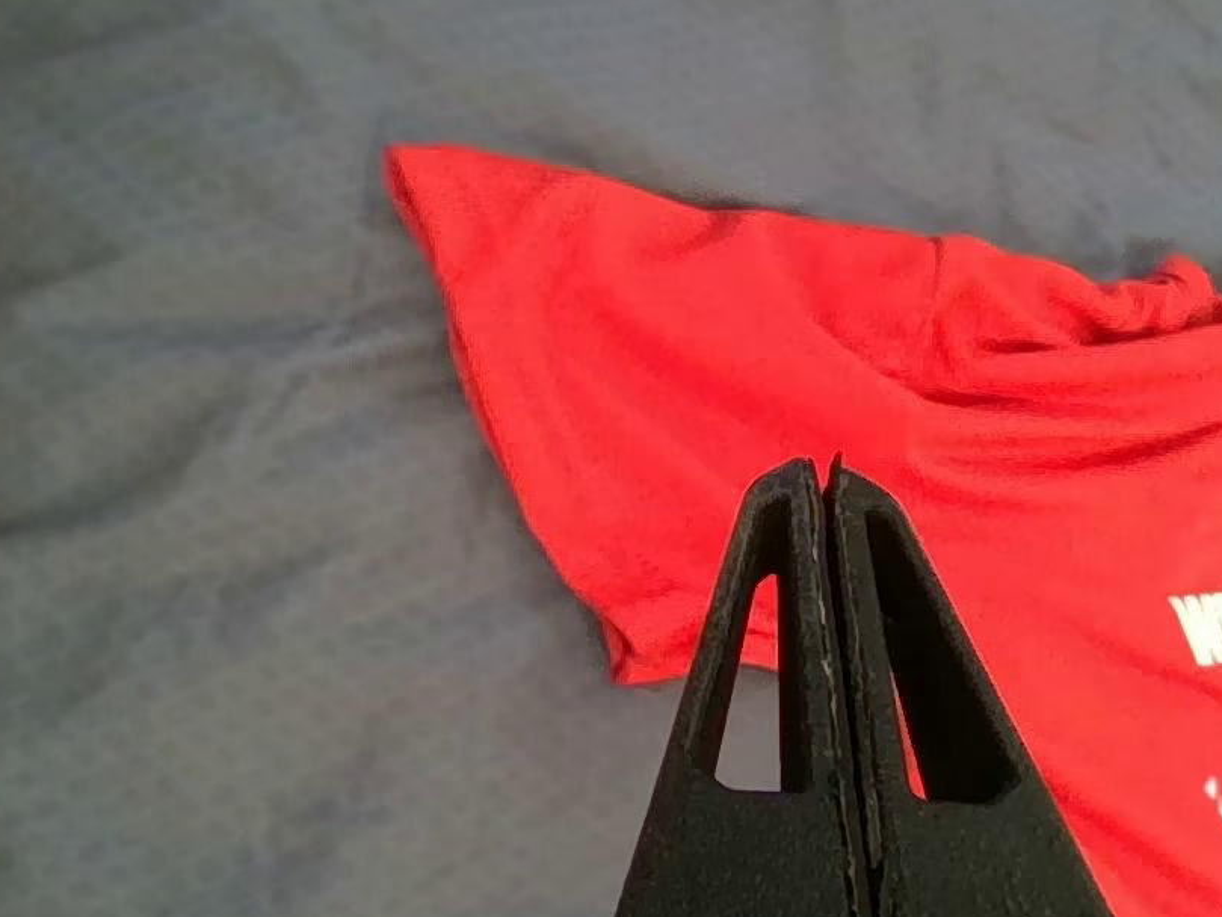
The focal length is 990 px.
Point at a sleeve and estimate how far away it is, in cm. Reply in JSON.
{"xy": [680, 336], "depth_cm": 26.7}
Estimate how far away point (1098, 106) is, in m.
0.352
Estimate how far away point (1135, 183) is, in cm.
35.4
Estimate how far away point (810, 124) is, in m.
0.307
